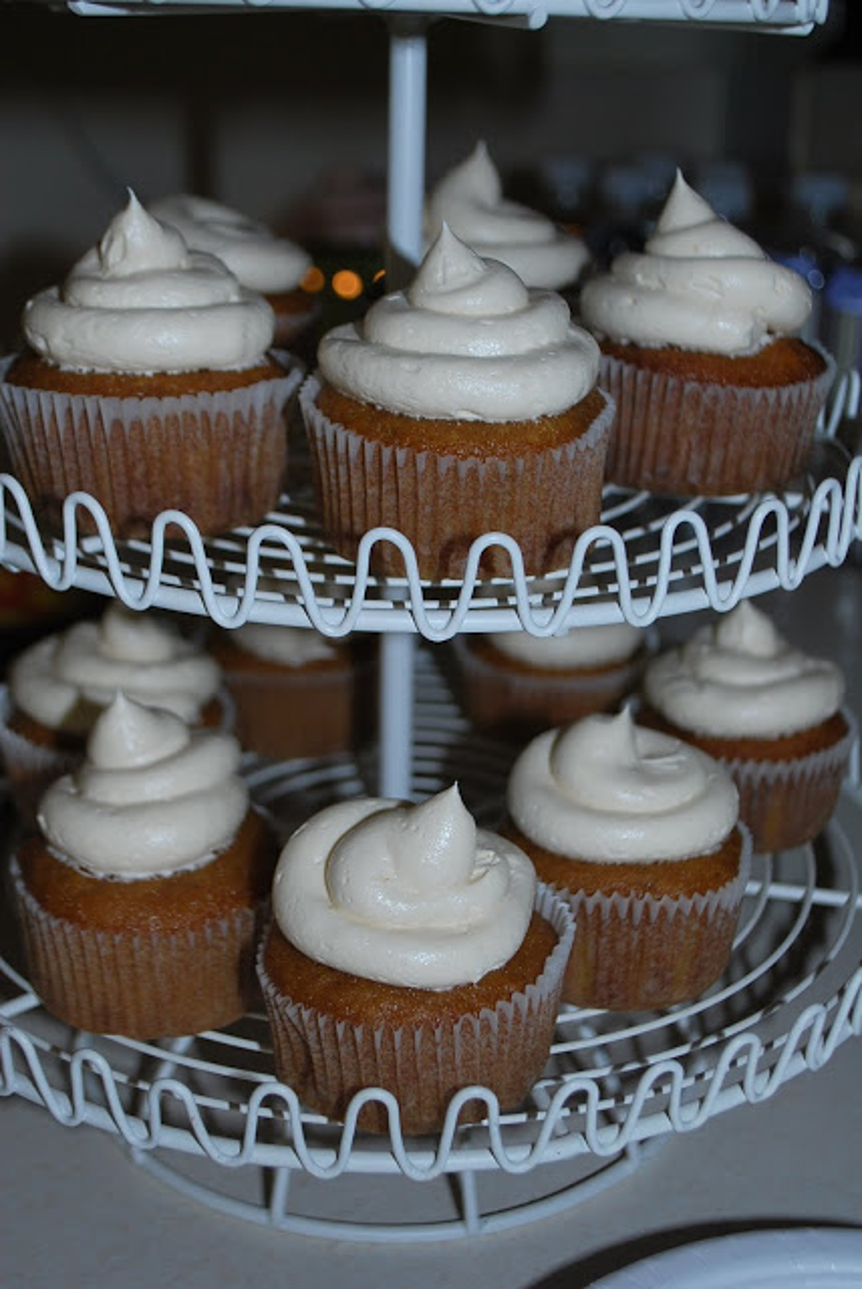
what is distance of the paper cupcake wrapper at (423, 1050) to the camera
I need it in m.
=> 0.473 metres
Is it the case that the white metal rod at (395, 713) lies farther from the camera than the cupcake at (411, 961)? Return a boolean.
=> True
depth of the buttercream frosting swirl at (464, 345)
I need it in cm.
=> 47.8 centimetres
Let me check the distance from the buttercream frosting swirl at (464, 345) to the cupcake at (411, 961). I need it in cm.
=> 13.9 centimetres
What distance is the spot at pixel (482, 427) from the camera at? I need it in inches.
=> 19.0 inches
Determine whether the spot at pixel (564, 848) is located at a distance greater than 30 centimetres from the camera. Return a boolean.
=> True
